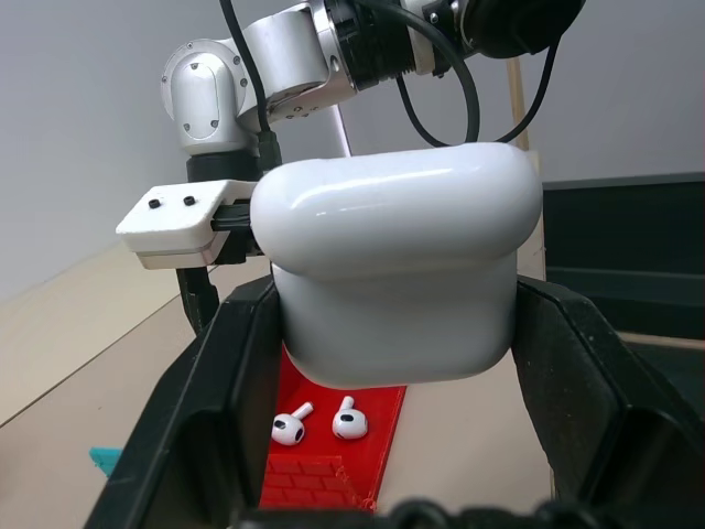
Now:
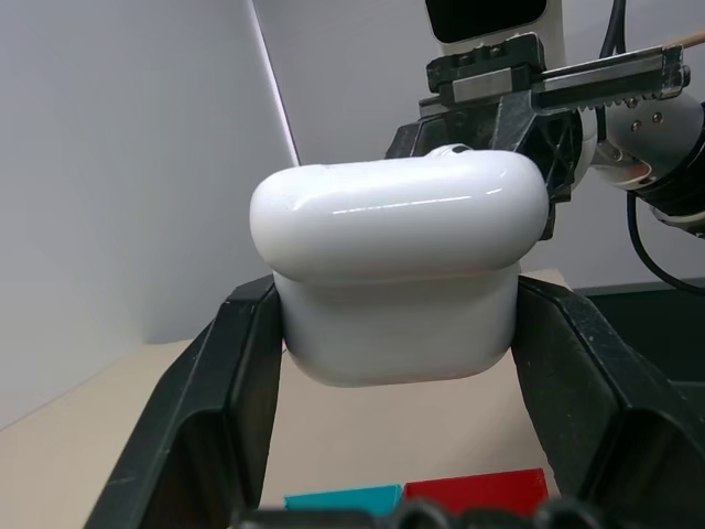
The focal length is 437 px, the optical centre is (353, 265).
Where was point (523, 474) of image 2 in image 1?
hidden
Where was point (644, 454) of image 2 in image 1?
on the gripper
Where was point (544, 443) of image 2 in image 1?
on the gripper
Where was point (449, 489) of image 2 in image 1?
hidden
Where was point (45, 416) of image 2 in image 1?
[83, 265]
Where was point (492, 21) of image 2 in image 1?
out of view
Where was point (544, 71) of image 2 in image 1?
out of view
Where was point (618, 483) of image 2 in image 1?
on the gripper
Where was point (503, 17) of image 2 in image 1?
out of view
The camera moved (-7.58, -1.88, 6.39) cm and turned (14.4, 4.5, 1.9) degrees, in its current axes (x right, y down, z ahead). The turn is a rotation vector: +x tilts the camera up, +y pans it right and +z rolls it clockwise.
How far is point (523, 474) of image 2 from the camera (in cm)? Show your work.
Same point in image 1: hidden, so can't triangulate
Depth ≈ 21.0 cm
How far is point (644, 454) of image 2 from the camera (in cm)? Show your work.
Same point in image 1: it moves with the camera, so can't triangulate
Depth ≈ 6.1 cm
